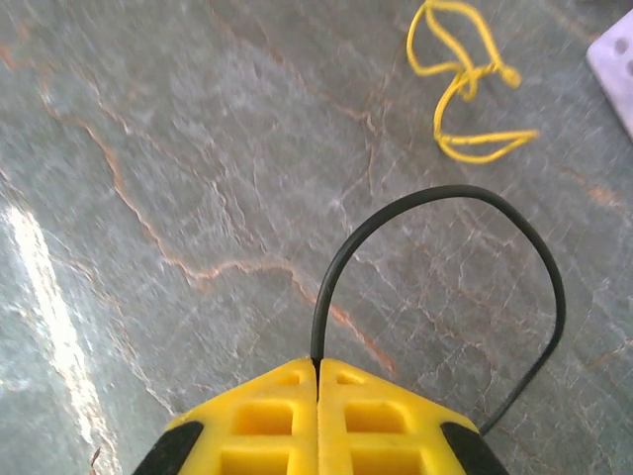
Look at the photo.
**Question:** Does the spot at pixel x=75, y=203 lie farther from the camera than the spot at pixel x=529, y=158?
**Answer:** No

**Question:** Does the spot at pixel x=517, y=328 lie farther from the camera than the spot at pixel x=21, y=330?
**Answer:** Yes

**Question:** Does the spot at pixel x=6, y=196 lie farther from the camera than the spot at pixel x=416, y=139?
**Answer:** No

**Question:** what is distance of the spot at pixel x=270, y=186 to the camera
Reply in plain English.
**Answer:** I'd estimate 19.5 cm.

